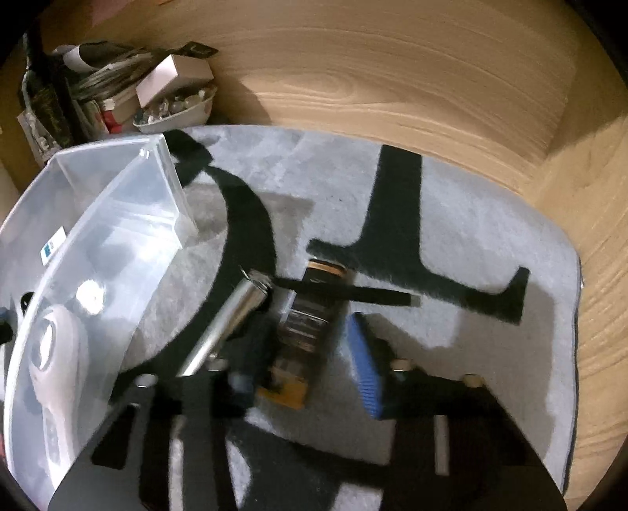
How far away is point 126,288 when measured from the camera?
5.12 inches

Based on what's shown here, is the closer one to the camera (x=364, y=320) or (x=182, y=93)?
(x=364, y=320)

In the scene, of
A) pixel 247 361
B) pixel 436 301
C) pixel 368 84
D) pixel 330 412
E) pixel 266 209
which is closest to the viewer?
pixel 247 361

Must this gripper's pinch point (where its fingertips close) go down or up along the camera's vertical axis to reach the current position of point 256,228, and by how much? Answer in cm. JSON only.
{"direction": "up", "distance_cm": 5.8}

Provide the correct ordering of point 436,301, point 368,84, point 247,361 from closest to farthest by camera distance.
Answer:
point 247,361
point 436,301
point 368,84

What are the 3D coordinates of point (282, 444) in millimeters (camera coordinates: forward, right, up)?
(89, -12, -86)

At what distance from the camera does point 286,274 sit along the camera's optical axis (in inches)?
5.56

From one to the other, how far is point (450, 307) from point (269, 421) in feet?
0.398

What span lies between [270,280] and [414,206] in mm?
124

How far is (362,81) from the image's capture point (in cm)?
20.7

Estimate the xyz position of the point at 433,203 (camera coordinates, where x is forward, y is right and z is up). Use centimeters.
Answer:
(17.6, 10.3, 4.7)

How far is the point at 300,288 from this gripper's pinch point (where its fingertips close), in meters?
0.022

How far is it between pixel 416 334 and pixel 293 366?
7.0cm

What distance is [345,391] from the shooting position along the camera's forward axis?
10.4 centimetres

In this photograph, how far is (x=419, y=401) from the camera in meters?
0.061

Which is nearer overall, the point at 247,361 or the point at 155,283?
the point at 247,361

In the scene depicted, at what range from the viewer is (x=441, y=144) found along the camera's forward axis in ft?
0.762

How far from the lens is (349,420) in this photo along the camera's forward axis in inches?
3.79

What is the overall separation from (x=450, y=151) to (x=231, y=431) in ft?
1.089

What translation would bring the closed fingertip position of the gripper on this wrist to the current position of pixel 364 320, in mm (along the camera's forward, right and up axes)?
(-18, 26, 8)

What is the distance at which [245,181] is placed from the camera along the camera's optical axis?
18.6cm

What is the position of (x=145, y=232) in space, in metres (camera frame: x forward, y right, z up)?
(0.154, -0.124, 0.021)

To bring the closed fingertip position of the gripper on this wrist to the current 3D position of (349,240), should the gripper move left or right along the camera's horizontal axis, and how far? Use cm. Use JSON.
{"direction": "right", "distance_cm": 2.6}

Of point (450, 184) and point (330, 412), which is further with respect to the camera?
point (450, 184)

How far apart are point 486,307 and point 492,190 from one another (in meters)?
0.119

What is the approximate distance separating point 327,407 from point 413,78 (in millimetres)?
294

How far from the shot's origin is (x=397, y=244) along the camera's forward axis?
0.508 feet
